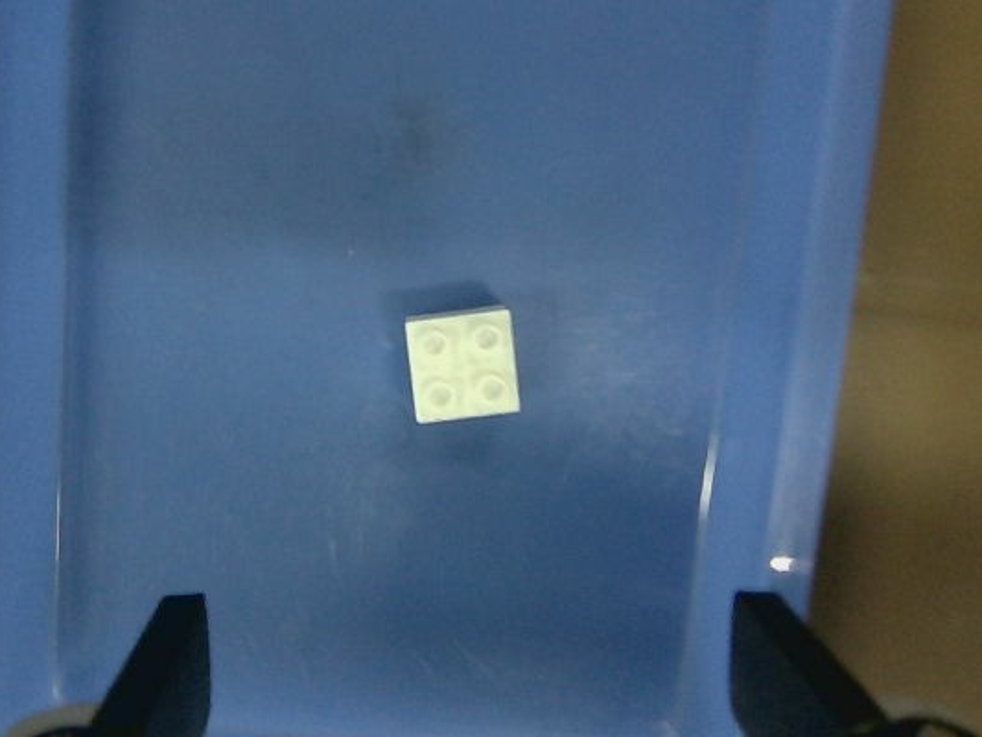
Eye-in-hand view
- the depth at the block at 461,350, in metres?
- 0.258 metres.
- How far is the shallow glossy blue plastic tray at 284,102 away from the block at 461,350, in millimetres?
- 97 millimetres.
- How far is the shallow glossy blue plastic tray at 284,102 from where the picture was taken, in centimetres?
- 27.1 centimetres.
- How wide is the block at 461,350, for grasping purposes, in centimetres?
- 3.1 centimetres.
